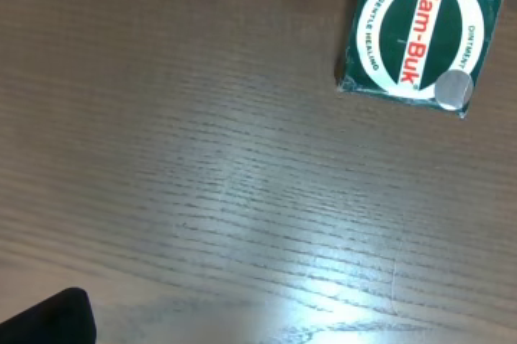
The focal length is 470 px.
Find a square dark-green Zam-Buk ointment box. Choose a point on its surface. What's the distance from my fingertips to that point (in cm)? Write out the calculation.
Where the fingertips would meet: pixel (311, 316), depth ≈ 9.5 cm
Square dark-green Zam-Buk ointment box: pixel (428, 7), depth ≈ 20.0 cm
Forward = object depth - fingertip depth = 20.0 - 9.5 = 10.5 cm
Right of the fingertips ≈ 4.9 cm
Down from the fingertips ≈ -9.5 cm
Distance = √(forward² + right² + down²) = √(10.5² + 4.9² + (-9.5)²) = 15.0 cm
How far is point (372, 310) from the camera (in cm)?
27.2
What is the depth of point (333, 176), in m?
0.249
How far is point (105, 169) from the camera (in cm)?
25.0
